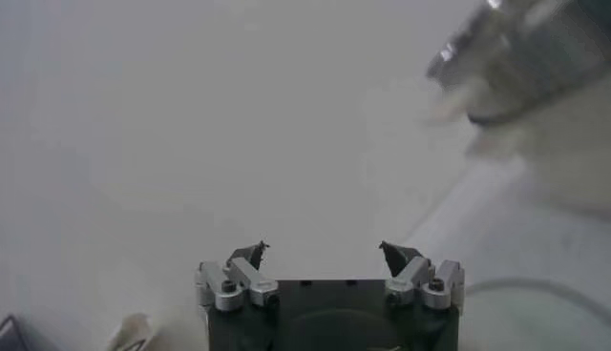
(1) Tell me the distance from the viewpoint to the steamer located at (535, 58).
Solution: 22.7 centimeters
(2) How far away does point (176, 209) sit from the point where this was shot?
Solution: 58.5 centimeters
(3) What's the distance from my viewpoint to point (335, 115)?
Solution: 59.5 centimeters
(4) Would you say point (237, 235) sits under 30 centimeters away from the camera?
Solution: Nope
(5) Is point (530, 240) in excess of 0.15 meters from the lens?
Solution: Yep
